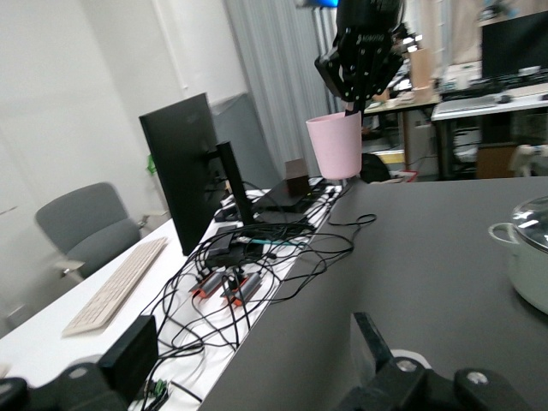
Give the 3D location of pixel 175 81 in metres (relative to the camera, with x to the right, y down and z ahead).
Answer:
(-0.658, -0.824, 2.137)

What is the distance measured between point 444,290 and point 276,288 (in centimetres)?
36.8

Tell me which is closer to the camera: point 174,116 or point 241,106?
point 174,116

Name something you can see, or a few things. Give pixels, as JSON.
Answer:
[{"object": "cup", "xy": [336, 145]}]

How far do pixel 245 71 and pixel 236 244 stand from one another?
1.879 m

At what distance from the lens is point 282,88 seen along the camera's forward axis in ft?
7.835

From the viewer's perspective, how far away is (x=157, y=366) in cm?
66.2

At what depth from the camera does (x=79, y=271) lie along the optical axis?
1.629m

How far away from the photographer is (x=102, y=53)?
2303mm

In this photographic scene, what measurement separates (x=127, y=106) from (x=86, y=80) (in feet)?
0.981

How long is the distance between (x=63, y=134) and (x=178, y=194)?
181.5 cm

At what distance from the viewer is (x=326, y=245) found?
92.1 centimetres

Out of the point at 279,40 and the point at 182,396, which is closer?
the point at 182,396

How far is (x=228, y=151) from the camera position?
3.010 ft

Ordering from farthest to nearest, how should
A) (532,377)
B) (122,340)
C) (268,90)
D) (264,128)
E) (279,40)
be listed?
1. (264,128)
2. (268,90)
3. (279,40)
4. (532,377)
5. (122,340)

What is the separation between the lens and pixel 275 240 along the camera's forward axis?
37.05 inches

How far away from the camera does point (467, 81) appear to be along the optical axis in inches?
87.86

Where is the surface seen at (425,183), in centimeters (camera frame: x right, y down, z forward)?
(51.1, -8.8, 113.8)
